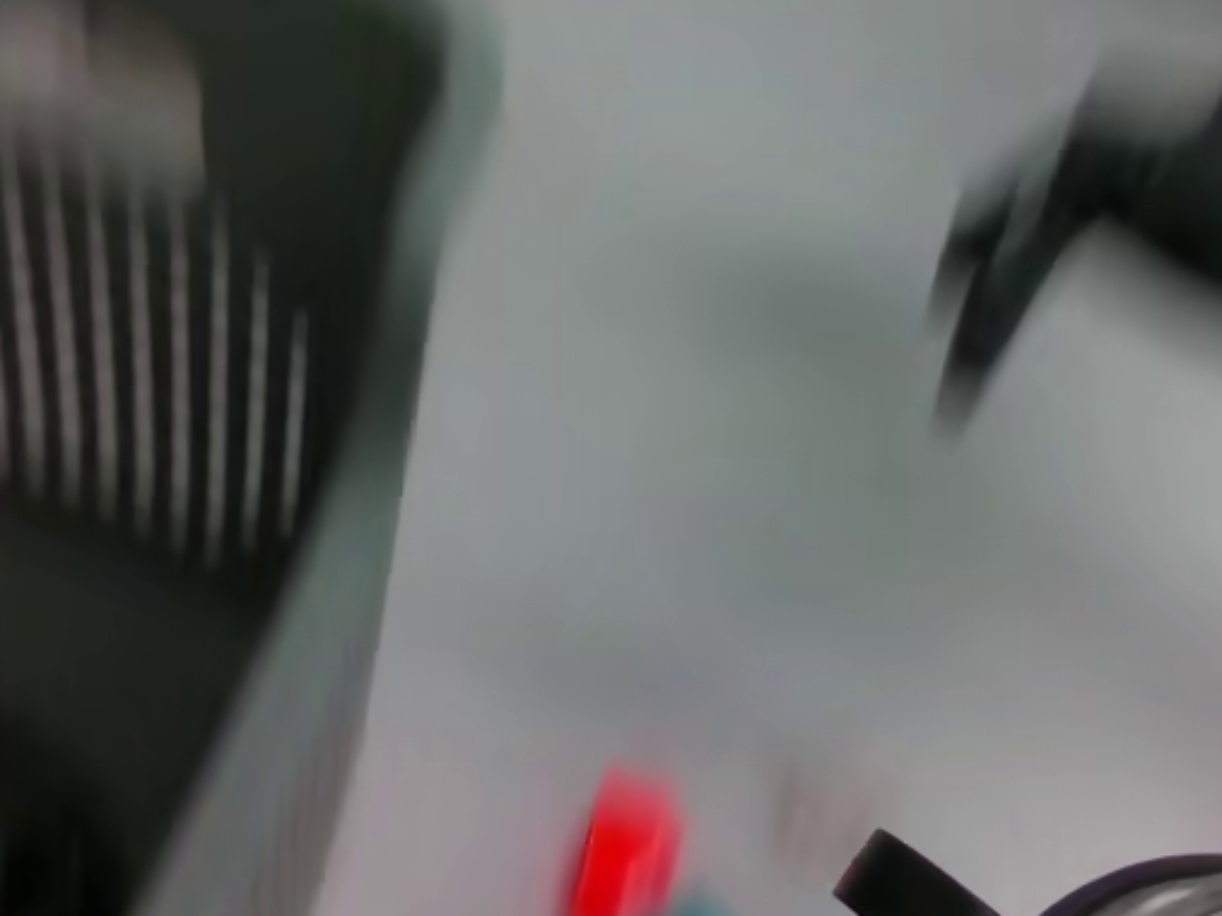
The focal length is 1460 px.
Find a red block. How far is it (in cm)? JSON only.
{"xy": [620, 885], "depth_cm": 35.2}
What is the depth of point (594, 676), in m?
0.408
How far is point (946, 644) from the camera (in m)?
0.437
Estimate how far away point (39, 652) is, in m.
0.385
